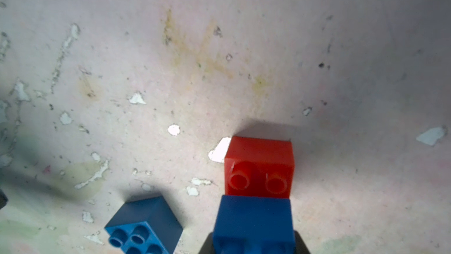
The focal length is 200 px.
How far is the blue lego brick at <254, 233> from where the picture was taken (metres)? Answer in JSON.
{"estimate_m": 0.075}
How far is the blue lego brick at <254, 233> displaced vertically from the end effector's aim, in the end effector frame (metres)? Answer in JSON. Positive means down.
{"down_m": -0.020}
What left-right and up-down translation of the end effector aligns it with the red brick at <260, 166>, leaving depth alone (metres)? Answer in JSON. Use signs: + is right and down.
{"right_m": 0.004, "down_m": -0.034}
